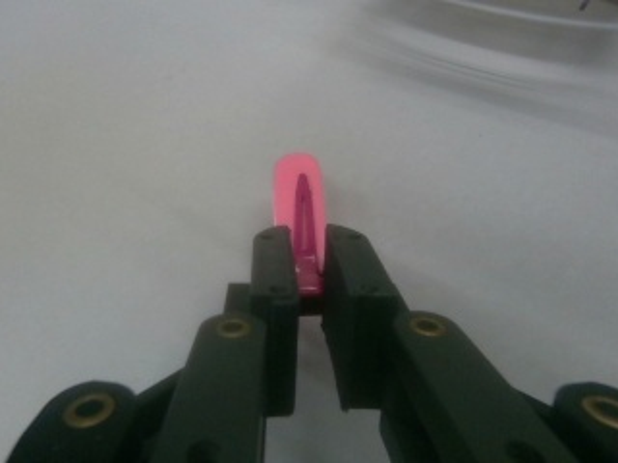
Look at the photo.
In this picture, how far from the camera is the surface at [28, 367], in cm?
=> 12.2 centimeters
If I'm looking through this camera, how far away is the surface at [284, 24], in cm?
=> 22.0 centimeters
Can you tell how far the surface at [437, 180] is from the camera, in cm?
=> 15.7 centimeters
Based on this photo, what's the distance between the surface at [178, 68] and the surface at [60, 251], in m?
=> 0.109 meters
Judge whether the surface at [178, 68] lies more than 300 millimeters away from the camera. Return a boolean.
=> False
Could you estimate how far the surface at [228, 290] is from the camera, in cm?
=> 8.8 centimeters
